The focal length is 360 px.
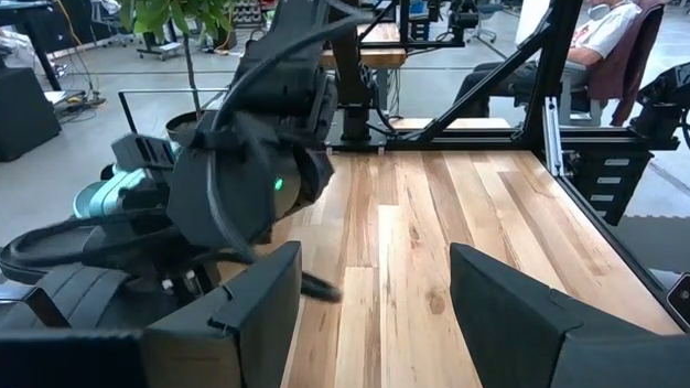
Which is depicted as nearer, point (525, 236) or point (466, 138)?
point (525, 236)

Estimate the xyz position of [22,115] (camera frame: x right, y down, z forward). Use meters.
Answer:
(-2.790, -0.681, 3.095)

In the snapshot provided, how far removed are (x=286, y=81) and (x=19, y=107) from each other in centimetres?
396.9

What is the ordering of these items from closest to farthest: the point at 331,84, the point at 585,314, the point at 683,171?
the point at 585,314
the point at 331,84
the point at 683,171

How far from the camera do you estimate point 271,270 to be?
0.084m

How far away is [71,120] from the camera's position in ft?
12.756

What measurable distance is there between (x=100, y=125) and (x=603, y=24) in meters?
4.448

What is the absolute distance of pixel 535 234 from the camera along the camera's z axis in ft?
1.737

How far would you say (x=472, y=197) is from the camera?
62.2 centimetres

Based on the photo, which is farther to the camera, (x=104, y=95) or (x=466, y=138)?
(x=104, y=95)

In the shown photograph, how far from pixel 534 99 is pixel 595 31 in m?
2.057

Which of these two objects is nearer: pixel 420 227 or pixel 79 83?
pixel 420 227

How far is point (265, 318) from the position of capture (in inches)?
2.91

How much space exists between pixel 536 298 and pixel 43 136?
4297 mm

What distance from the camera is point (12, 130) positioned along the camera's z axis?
3020 mm

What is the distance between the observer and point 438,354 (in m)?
0.373

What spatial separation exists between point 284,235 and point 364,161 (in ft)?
0.899

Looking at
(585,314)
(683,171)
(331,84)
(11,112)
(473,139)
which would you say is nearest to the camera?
(585,314)

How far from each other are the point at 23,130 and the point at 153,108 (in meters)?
1.116

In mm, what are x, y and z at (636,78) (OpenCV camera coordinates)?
(1848, -730, 2229)

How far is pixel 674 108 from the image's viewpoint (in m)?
0.696

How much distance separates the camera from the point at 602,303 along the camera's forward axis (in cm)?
41.7

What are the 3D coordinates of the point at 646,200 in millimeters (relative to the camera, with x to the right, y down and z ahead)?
(1957, 40, 2272)
